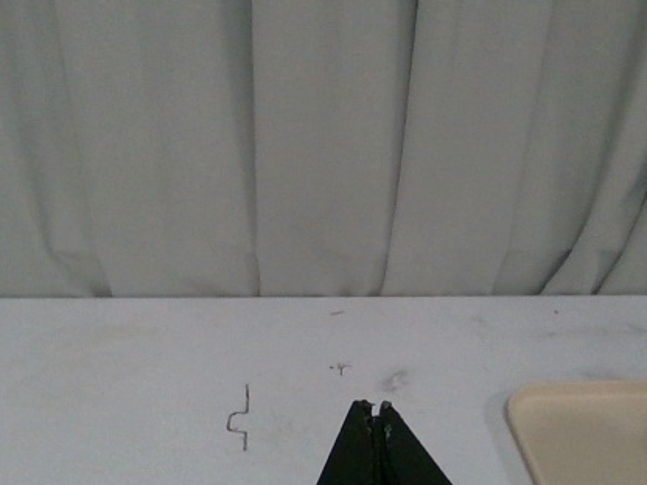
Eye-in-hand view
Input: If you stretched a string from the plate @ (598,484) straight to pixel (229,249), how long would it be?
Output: 34.6 centimeters
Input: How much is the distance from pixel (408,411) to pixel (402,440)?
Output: 40.1 centimeters
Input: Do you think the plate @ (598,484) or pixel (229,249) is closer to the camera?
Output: The plate @ (598,484)
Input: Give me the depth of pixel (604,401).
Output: 48.3 centimeters
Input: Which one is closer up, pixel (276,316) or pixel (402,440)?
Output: Pixel (402,440)
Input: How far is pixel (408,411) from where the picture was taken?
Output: 47.1 centimeters
